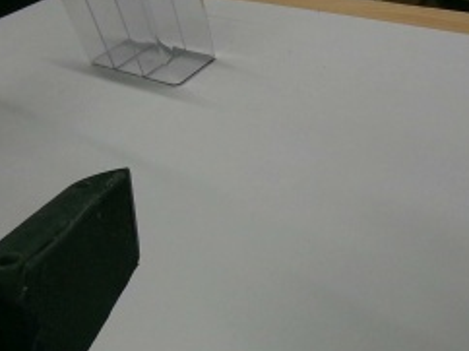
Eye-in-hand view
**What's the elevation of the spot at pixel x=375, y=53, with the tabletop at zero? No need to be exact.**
0 cm

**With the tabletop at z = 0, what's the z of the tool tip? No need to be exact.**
11 cm

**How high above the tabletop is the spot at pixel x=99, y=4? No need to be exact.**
7 cm

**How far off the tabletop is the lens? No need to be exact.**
19 cm

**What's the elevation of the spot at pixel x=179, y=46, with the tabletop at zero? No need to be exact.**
3 cm

